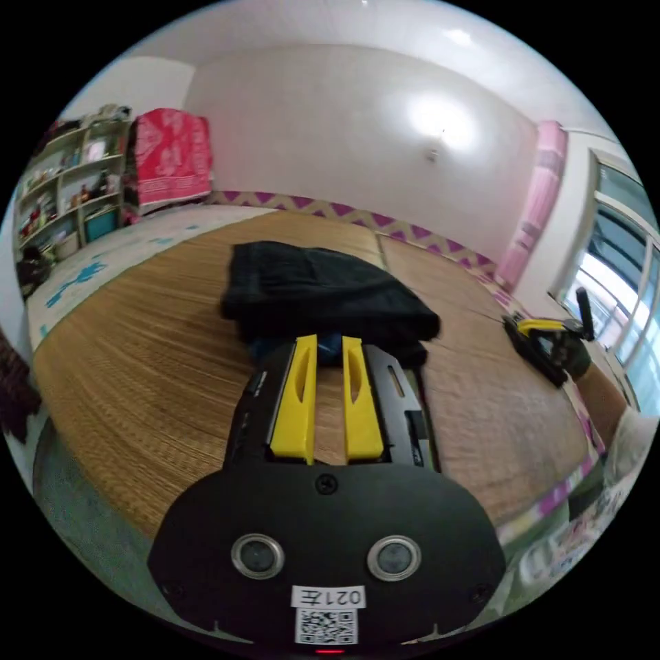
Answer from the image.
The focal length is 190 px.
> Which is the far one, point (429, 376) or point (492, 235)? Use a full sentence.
Comparing how far point (429, 376) and point (492, 235) are from the camera, the farther is point (492, 235).
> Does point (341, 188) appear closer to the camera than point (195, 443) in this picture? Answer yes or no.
No
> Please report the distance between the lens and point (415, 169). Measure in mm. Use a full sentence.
The estimated depth of point (415, 169) from the camera is 1322 mm.
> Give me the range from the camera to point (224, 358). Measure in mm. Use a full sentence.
From the lens, point (224, 358) is about 333 mm away.
